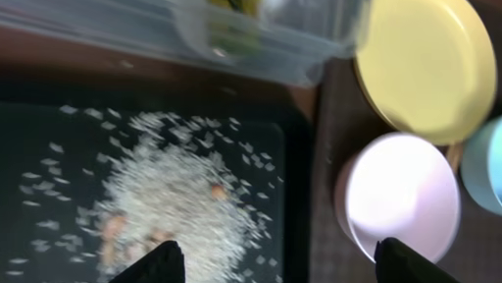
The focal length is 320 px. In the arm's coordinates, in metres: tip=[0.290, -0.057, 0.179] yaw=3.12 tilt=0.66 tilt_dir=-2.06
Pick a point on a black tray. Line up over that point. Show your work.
Black tray: at (14, 121)
Going straight down, the gripper lands at: (202, 206)
Gap right in the picture ≈ -0.140 m
Gap up in the picture ≈ 0.064 m
Picture right, in the arm's axes = (cos(yaw), sin(yaw)) = (cos(3.12), sin(3.12)) = (-1.000, 0.022)
Picture up, in the arm's axes = (-sin(yaw), cos(yaw)) = (-0.022, -1.000)
Move = gap right · picture right + gap up · picture up = -0.140 · (-1.000, 0.022) + 0.064 · (-0.022, -1.000) = (0.139, -0.067) m
Goal = tip + move = (0.290, -0.057) + (0.139, -0.067) = (0.429, -0.124) m
Distance to move = √(0.139² + (-0.067)²) = 0.154 m
Lined up before moving (within 0.02 m)? 0.154 ≥ 0.02, so no
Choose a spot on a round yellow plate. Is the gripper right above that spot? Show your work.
Round yellow plate: at (426, 57)
Going straight down, the gripper lands at: (202, 206)
Gap right in the picture ≈ 0.242 m
Gap up in the picture ≈ 0.164 m
Picture right, in the arm's axes = (cos(yaw), sin(yaw)) = (cos(3.12), sin(3.12)) = (-1.000, 0.022)
Picture up, in the arm's axes = (-sin(yaw), cos(yaw)) = (-0.022, -1.000)
Move = gap right · picture right + gap up · picture up = 0.242 · (-1.000, 0.022) + 0.164 · (-0.022, -1.000) = (-0.246, -0.159) m
Goal = tip + move = (0.290, -0.057) + (-0.246, -0.159) = (0.044, -0.216) m
Distance to move = √((-0.246)² + (-0.159)²) = 0.293 m
Lined up (within 0.02 m)? 0.293 ≥ 0.02, so no
